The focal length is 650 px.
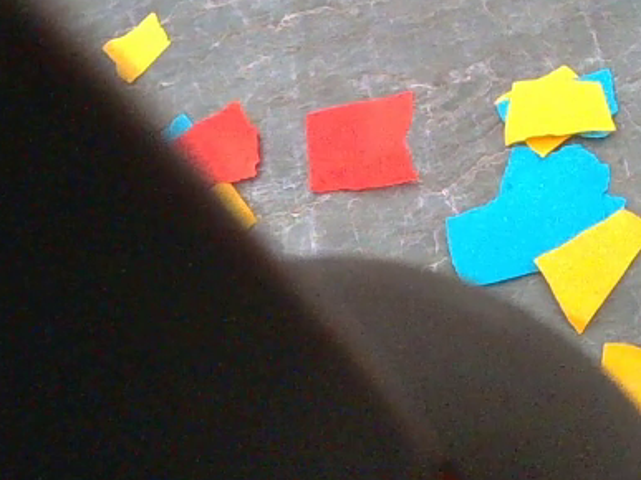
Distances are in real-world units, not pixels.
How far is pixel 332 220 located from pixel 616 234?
14.8cm

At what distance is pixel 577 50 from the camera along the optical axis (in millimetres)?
363

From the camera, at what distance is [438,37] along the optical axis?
39.6 cm

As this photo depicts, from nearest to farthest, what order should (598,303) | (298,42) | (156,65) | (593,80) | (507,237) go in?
1. (598,303)
2. (507,237)
3. (593,80)
4. (298,42)
5. (156,65)

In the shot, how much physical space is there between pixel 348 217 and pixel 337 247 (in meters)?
0.019

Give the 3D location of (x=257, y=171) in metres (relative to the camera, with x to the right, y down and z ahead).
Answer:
(-0.037, -0.042, 0.389)

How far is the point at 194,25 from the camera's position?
0.464m

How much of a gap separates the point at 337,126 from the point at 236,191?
2.83 inches

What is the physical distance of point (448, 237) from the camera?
334mm

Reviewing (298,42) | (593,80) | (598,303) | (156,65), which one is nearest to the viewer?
(598,303)

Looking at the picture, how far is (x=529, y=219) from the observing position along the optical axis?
0.325 m

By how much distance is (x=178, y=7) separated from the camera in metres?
0.477

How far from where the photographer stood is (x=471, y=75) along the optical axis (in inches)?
14.83

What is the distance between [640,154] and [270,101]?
22.0cm

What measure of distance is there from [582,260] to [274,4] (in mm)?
278

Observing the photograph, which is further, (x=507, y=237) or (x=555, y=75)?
(x=555, y=75)

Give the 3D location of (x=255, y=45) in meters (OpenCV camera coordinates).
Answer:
(-0.044, -0.133, 0.437)

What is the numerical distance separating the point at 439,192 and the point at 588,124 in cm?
8.7

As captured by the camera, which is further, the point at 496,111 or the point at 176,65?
the point at 176,65

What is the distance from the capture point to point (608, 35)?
1.186 feet

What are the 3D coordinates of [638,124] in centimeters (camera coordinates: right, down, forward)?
(16.9, -6.1, 33.2)

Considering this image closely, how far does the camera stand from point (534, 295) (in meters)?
0.311
